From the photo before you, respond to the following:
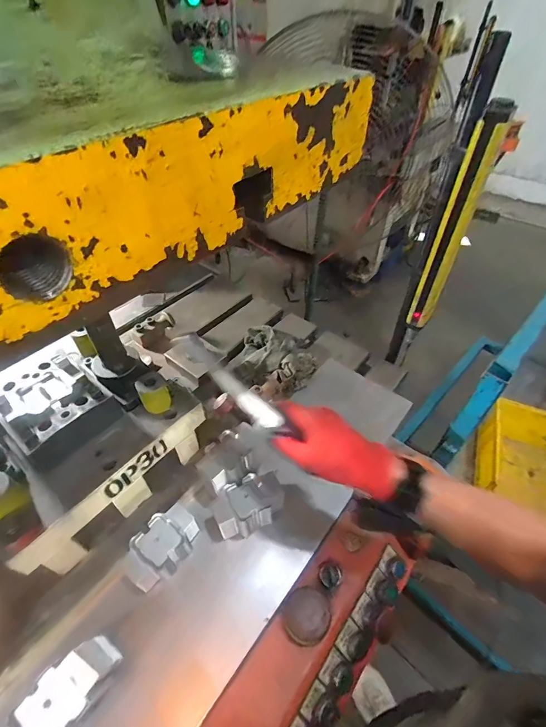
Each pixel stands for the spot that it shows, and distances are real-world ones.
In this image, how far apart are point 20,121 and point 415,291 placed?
627 mm

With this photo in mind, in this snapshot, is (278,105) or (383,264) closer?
(278,105)

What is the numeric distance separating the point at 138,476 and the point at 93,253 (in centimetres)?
39.6

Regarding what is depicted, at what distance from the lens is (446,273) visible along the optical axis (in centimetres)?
60.5

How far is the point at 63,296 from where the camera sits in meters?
0.177

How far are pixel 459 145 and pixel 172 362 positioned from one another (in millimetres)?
587

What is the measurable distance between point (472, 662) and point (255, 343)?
3.753 ft

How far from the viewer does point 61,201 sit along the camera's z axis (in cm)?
15.6

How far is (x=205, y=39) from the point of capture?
27.97 inches

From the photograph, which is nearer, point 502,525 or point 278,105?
point 278,105

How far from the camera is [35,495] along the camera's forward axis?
0.429 m

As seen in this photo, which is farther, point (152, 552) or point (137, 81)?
point (152, 552)

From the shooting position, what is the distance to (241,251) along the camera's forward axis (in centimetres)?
271.1

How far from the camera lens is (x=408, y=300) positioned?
2.273 ft

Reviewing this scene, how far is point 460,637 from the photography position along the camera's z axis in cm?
108.4

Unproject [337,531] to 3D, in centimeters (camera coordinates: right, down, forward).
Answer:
(9.7, 25.2, 52.8)

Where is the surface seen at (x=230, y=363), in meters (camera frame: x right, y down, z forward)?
(-0.093, 0.001, 0.777)

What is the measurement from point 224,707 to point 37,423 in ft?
1.299

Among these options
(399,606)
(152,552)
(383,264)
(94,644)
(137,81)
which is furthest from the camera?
(383,264)

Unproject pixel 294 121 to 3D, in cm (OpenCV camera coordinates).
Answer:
(1.5, -16.8, 24.4)

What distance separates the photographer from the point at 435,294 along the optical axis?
2.107ft

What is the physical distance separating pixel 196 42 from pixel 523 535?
971mm

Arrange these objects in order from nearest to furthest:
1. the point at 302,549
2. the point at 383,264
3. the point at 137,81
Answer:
the point at 137,81 < the point at 302,549 < the point at 383,264
